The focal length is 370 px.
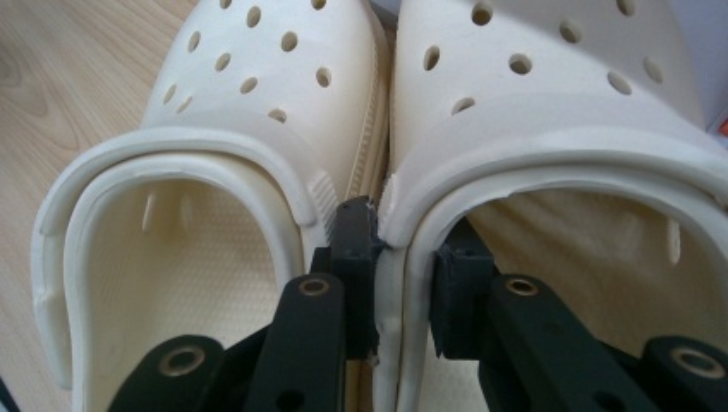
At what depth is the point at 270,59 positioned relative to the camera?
114mm

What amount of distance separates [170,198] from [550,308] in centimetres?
14.8

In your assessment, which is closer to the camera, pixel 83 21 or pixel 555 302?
pixel 555 302

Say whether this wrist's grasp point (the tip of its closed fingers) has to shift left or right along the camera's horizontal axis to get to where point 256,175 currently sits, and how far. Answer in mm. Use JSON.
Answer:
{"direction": "left", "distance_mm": 32}

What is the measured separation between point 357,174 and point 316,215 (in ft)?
0.147

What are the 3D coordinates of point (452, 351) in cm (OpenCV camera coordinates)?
(1.9, 3.1, 7.8)

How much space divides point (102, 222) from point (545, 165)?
4.47 inches

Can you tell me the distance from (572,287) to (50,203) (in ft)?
0.594

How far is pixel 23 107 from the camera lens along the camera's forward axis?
0.235 m

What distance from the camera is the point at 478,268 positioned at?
73mm

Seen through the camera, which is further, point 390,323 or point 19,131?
point 19,131

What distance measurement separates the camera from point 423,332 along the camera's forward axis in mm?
86

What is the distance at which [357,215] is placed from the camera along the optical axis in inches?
3.65

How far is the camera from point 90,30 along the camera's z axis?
0.804 ft

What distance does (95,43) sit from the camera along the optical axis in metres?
0.240

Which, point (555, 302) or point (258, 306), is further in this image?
point (258, 306)

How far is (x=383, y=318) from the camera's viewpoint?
0.085m

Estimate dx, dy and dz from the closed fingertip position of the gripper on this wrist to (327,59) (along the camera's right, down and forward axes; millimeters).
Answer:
(-20, -53, 6)

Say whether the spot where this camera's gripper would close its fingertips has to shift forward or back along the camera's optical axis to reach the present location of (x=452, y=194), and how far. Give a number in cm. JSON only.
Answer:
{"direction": "back", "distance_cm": 3.8}

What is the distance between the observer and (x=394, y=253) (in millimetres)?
83

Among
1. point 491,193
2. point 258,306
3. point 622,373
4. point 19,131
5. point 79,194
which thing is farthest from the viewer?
point 19,131

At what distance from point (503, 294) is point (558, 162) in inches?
1.02

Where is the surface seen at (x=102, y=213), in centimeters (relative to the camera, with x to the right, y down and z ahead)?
(-7.1, 0.2, 10.1)

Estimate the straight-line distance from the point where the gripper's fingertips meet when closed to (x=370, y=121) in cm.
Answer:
4.6

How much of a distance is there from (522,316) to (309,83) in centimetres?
8.3

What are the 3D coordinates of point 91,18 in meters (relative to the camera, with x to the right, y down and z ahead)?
(-0.182, -0.126, 0.248)

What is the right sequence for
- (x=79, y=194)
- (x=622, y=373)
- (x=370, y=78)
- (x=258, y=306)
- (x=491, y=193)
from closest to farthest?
1. (x=622, y=373)
2. (x=491, y=193)
3. (x=79, y=194)
4. (x=370, y=78)
5. (x=258, y=306)
